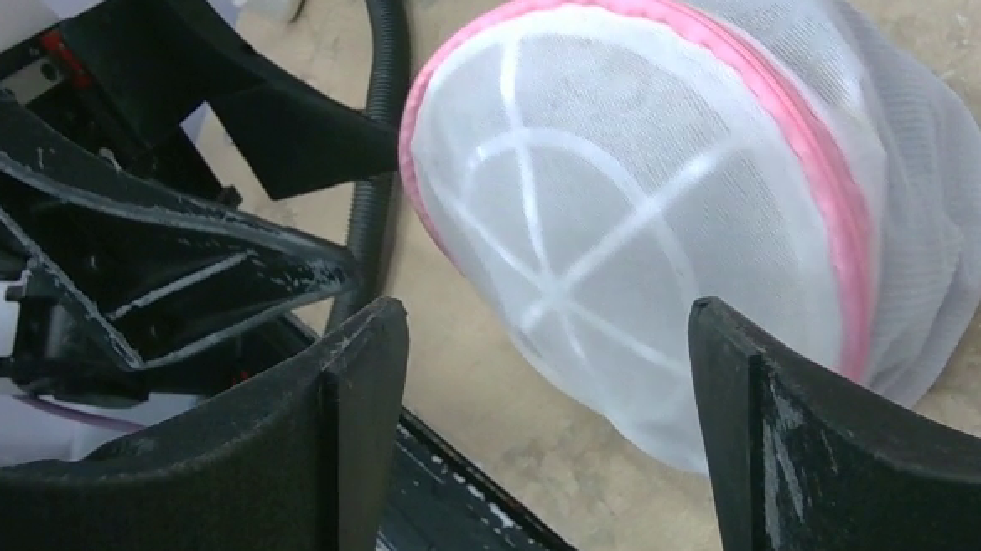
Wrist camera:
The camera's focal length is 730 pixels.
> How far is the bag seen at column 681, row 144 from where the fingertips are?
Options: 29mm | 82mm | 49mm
49mm
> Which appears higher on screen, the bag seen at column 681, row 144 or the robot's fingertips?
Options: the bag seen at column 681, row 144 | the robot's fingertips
the bag seen at column 681, row 144
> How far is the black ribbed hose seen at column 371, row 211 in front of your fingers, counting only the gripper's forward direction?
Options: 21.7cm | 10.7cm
21.7cm
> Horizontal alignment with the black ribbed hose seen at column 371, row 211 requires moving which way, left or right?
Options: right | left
left
